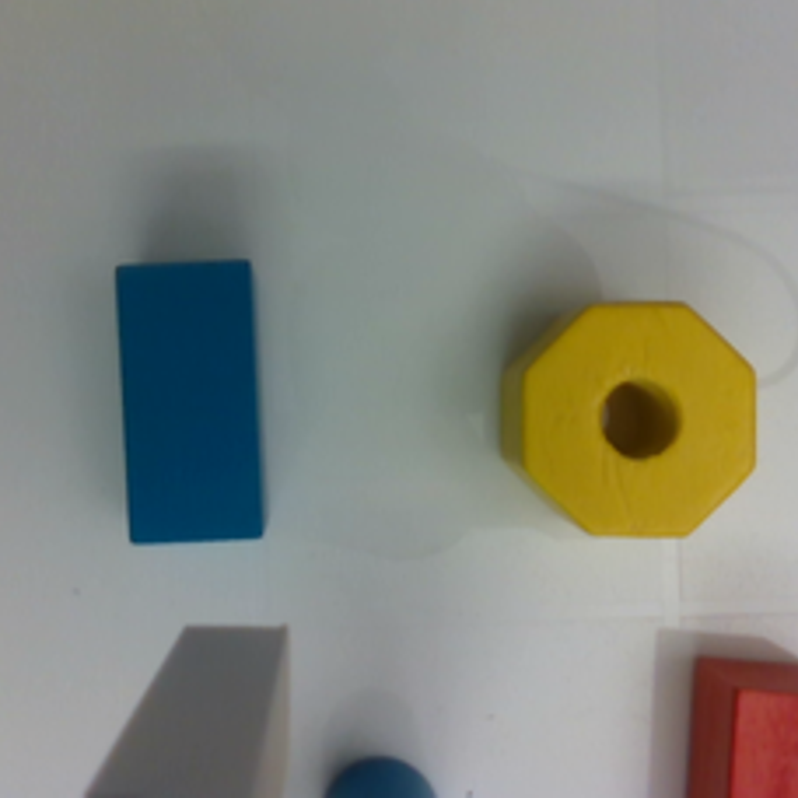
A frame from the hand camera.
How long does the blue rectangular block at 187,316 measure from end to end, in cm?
Roughly 5.9 cm.
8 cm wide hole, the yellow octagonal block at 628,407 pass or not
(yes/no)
Yes.
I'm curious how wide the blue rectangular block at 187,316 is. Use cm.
Something like 2.8 cm.
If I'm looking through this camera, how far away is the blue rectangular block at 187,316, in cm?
Estimated at 22.7 cm.
